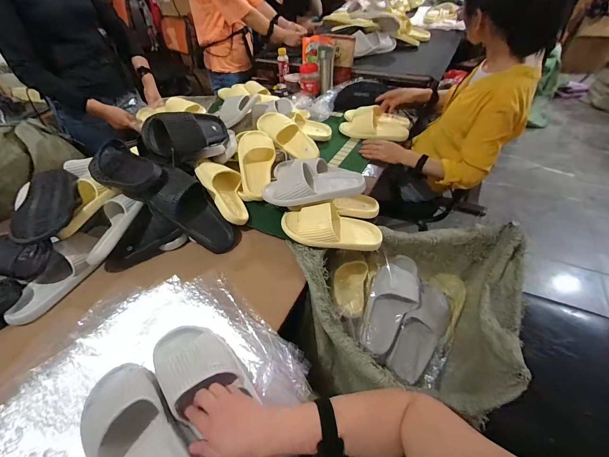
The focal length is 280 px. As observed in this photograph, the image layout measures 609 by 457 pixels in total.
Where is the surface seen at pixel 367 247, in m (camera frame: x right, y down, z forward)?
(0.166, 0.049, 0.732)

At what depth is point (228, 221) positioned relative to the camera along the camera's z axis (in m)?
0.74

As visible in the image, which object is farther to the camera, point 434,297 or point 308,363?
point 434,297

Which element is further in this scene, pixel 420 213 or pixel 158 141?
pixel 420 213

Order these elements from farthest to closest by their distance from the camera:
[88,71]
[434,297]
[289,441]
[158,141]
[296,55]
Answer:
[296,55], [88,71], [434,297], [158,141], [289,441]

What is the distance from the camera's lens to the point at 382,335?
742mm

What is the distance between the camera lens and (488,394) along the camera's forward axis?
0.49 m

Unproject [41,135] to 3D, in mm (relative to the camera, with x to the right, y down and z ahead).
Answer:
(-898, -318, 955)

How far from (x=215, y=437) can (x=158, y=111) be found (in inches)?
46.90

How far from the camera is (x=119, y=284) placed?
0.64m

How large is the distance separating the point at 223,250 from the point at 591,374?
101.8 cm

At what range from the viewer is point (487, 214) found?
6.469 ft

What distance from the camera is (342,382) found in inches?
26.50

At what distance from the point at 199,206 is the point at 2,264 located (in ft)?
1.45

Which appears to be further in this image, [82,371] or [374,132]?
[374,132]

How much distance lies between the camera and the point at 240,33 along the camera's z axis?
1.53 metres

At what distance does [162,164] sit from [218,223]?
21.0cm

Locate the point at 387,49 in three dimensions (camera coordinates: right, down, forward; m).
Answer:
(0.487, -1.047, 1.636)

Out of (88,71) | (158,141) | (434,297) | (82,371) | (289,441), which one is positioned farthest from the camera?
(88,71)

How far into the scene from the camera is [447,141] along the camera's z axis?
3.366ft

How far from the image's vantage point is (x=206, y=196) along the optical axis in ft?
2.42

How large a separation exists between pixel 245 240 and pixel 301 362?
0.34 metres

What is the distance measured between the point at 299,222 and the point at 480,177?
63.1cm
